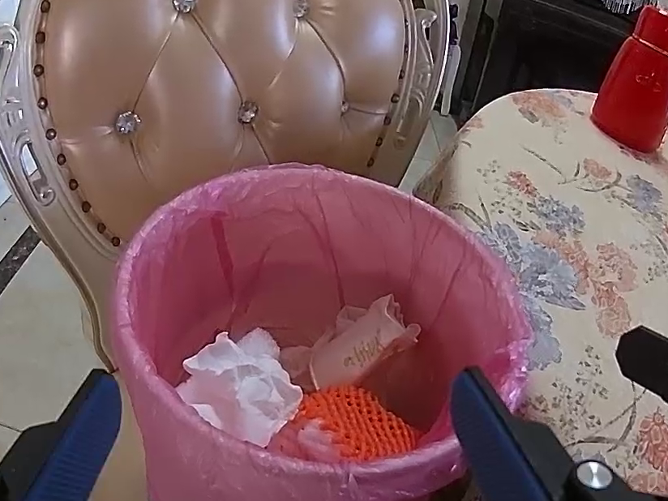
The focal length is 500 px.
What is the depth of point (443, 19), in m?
0.56
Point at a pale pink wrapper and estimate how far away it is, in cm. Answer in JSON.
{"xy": [367, 339], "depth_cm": 37.2}
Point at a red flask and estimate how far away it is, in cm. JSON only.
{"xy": [643, 82], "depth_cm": 60.6}
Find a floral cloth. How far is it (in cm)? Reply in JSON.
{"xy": [614, 240], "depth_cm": 43.3}
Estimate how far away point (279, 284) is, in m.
0.42
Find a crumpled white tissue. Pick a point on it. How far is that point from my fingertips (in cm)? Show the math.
Where the fingertips would meet: at (284, 377), depth ≈ 13.1 cm
Crumpled white tissue: at (242, 383), depth ≈ 25.6 cm
Forward = object depth - fingertip depth = 25.6 - 13.1 = 12.5 cm
Right of the fingertips ≈ -2.2 cm
Down from the fingertips ≈ 3.7 cm
Total distance = √(forward² + right² + down²) = √(12.5² + (-2.2)² + 3.7²) = 13.2 cm
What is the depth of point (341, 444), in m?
0.26
